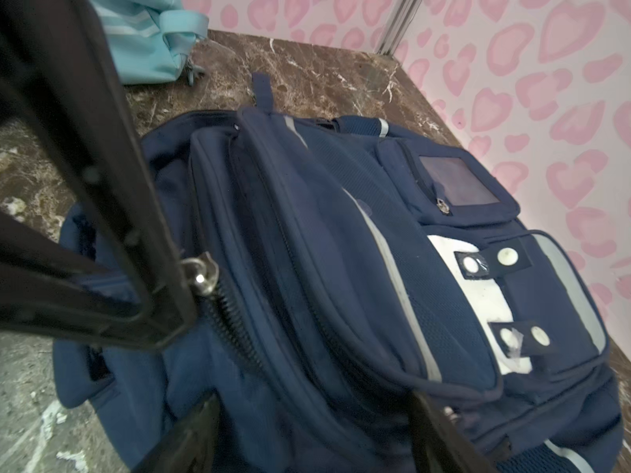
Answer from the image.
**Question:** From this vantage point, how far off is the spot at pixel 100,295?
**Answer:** 68 mm

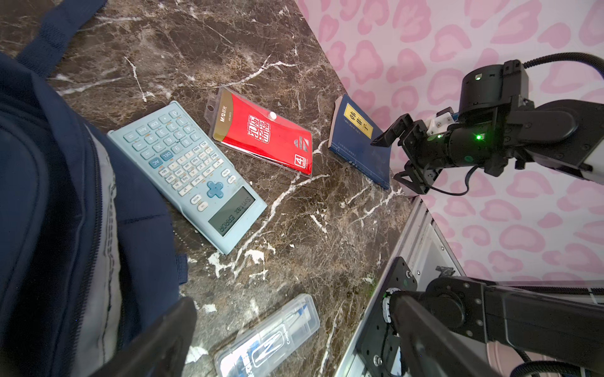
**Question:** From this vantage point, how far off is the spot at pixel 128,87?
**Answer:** 239 mm

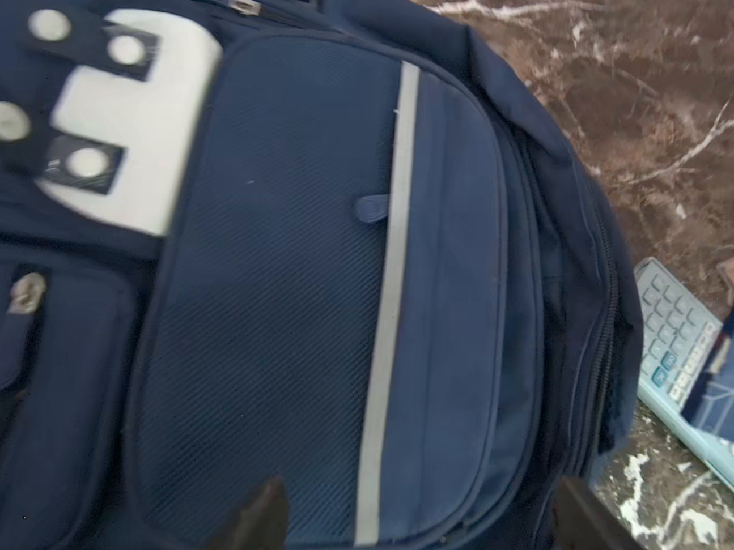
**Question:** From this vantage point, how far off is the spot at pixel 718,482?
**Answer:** 219 mm

